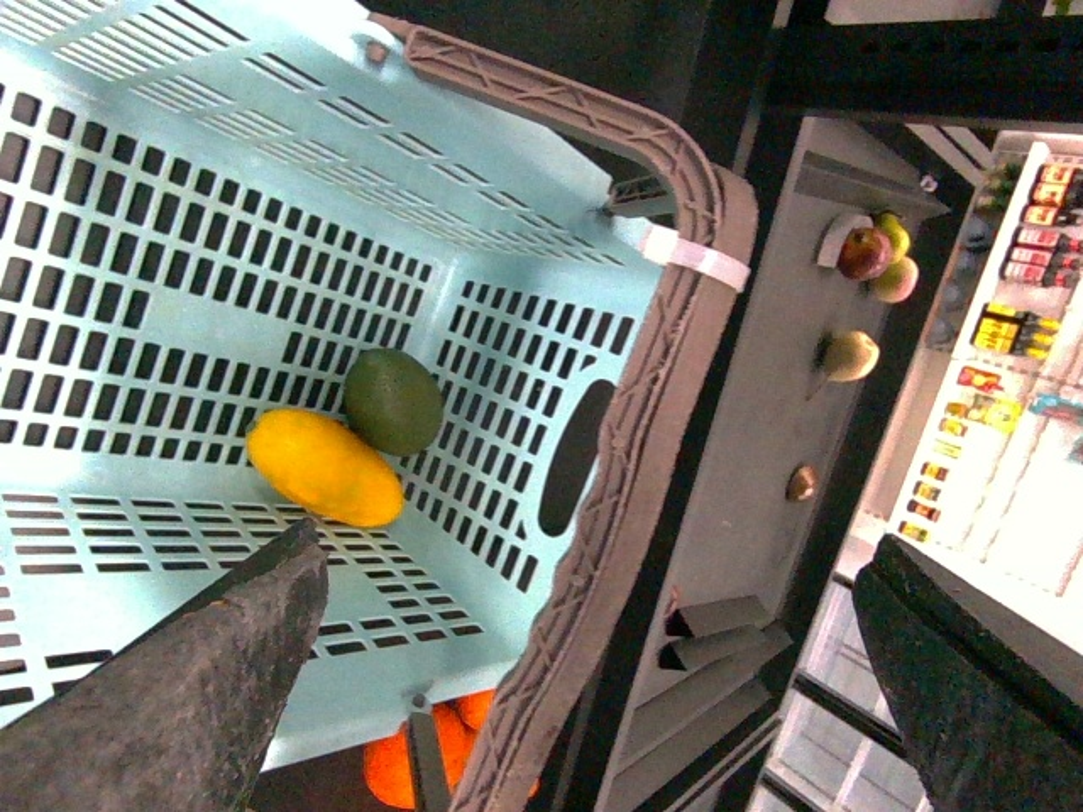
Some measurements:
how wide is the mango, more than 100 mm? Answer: No
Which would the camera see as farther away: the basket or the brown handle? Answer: The basket
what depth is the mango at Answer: About 421 mm
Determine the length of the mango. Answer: About 112 mm
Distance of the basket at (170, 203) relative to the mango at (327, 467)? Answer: About 172 mm
